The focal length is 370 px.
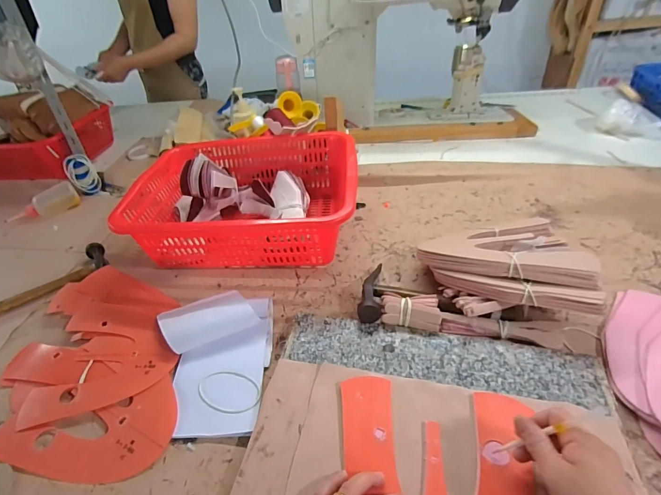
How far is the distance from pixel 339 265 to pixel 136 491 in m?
0.434

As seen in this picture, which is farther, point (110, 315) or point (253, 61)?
point (253, 61)

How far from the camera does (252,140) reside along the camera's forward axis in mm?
815

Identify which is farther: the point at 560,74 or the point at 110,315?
the point at 560,74

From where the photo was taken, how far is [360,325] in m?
0.554

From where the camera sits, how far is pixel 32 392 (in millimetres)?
487

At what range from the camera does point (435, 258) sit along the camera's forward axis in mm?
591

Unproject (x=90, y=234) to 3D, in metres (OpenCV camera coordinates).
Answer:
(-0.549, -0.030, 0.807)

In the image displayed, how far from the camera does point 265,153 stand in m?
0.818

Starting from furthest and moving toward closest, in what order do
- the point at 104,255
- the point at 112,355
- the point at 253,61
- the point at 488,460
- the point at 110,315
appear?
the point at 253,61 > the point at 104,255 > the point at 110,315 > the point at 112,355 > the point at 488,460

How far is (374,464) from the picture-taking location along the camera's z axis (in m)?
0.402

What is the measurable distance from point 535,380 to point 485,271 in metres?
0.152

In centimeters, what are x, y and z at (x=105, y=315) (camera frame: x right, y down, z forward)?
(-36.7, 11.0, 57.8)

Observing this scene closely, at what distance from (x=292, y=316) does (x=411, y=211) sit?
34.9cm

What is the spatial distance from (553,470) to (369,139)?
81.3cm

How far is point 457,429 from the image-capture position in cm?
43.3

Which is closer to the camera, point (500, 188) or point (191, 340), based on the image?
point (191, 340)

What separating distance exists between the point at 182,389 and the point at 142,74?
1259mm

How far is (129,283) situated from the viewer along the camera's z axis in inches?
25.20

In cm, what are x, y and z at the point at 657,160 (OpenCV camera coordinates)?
(69.1, -18.7, 86.0)

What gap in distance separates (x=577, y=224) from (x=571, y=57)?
1.495 m

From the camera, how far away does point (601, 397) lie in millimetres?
462

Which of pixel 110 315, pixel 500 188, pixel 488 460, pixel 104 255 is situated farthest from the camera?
pixel 500 188
